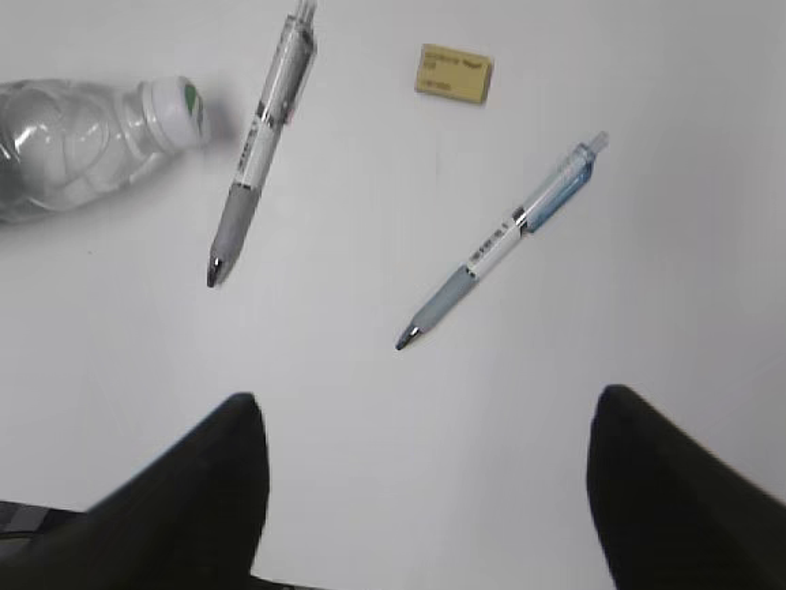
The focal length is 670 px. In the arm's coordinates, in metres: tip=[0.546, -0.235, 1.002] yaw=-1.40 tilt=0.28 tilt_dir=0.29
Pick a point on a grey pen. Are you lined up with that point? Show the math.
Grey pen: at (574, 171)
Going straight down, the gripper lands at: (439, 291)
Error right in the image: about 0.065 m
Error up in the image: about 0.057 m
Image right, in the arm's axes = (cos(yaw), sin(yaw)) = (cos(-1.40), sin(-1.40)) = (0.170, -0.985)
Image up, in the arm's axes = (-sin(yaw), cos(yaw)) = (0.985, 0.170)
Move = error right * image right + error up * image up = 0.065 * (0.170, -0.985) + 0.057 * (0.985, 0.170) = (0.067, -0.054) m
New position = tip + move = (0.546, -0.235) + (0.067, -0.054) = (0.613, -0.289) m
Length of the move = sqrt(0.067^2 + (-0.054)^2) = 0.086 m
Lined up (within 0.02 m)? 0.086 >= 0.02, so no
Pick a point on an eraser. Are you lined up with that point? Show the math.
Eraser: at (450, 74)
Going straight down, the gripper lands at: (439, 291)
Error right in the image: about 0.005 m
Error up in the image: about 0.102 m
Image right, in the arm's axes = (cos(yaw), sin(yaw)) = (cos(-1.40), sin(-1.40)) = (0.170, -0.985)
Image up, in the arm's axes = (-sin(yaw), cos(yaw)) = (0.985, 0.170)
Move = error right * image right + error up * image up = 0.005 * (0.170, -0.985) + 0.102 * (0.985, 0.170) = (0.101, 0.012) m
New position = tip + move = (0.546, -0.235) + (0.101, 0.012) = (0.647, -0.223) m
Length of the move = sqrt(0.101^2 + 0.012^2) = 0.102 m
Lined up (within 0.02 m)? 0.102 >= 0.02, so no
